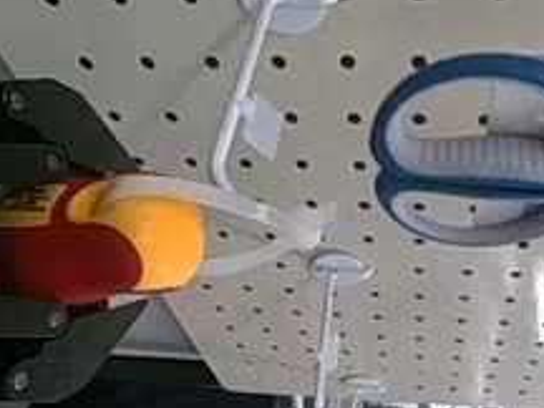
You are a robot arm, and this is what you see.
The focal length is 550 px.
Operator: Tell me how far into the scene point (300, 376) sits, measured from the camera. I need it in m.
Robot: ~0.471 meters.
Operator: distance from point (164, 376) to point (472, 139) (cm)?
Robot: ~47.8 centimeters.
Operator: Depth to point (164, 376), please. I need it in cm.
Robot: ~54.9 centimeters.
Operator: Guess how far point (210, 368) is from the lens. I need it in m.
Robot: ~0.491 meters.
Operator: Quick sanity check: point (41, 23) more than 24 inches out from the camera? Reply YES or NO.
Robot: NO.
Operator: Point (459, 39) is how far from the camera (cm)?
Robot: ~20.4 centimeters.
